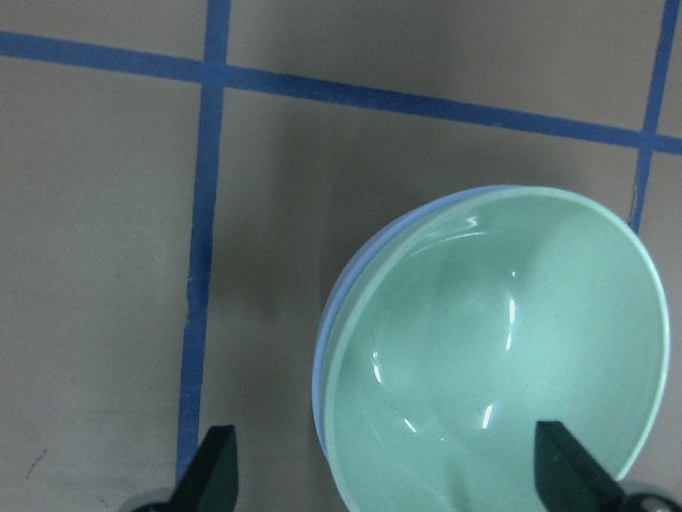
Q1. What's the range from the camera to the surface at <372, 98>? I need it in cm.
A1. That's 24.1 centimetres.

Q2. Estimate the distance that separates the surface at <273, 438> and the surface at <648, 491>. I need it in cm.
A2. About 25.5 centimetres apart.

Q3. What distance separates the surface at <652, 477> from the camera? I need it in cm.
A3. About 32.6 centimetres.

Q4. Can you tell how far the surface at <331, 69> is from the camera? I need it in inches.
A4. The depth is 9.2 inches.

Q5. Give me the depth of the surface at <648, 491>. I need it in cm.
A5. Roughly 32.5 centimetres from the viewpoint.

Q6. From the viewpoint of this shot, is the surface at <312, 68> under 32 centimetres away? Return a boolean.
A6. True

